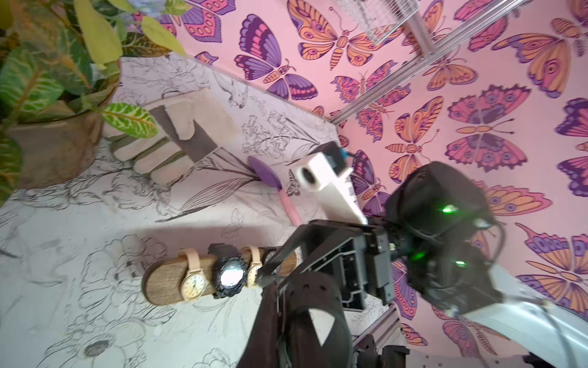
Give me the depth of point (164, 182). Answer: 36.6 centimetres
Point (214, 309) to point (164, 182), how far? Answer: 22.6 centimetres
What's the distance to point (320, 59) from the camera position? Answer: 65.3 centimetres
